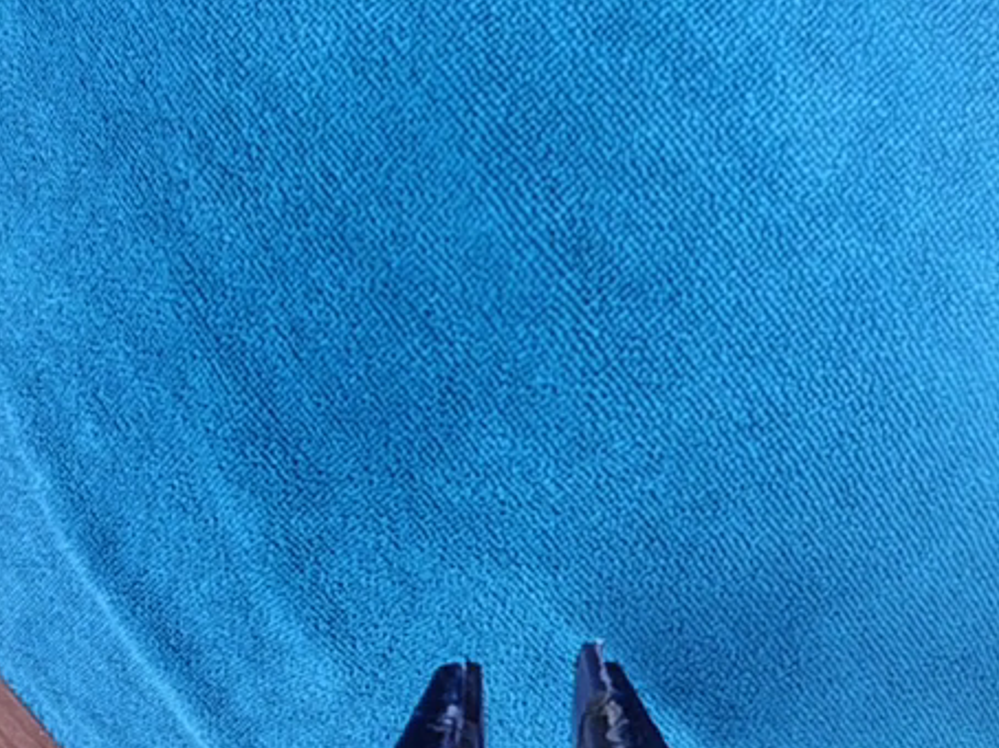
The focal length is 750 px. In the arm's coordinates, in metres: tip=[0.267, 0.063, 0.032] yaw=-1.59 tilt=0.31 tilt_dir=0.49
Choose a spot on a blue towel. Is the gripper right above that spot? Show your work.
Blue towel: at (401, 223)
Going straight down, the gripper lands at: (550, 609)
Offset right in the image ≈ -0.021 m
Offset up in the image ≈ 0.063 m
Image right, in the arm's axes = (cos(yaw), sin(yaw)) = (cos(-1.59), sin(-1.59)) = (-0.019, -1.000)
Image up, in the arm's axes = (-sin(yaw), cos(yaw)) = (1.000, -0.019)
Move = offset right × image right + offset up × image up = -0.021 × (-0.019, -1.000) + 0.063 × (1.000, -0.019) = (0.063, 0.020) m
New position = tip + move = (0.267, 0.063) + (0.063, 0.020) = (0.330, 0.083) m
Length of the move = √(0.063² + 0.020²) = 0.066 m
Lined up (within 0.02 m)? 0.066 ≥ 0.02, so no
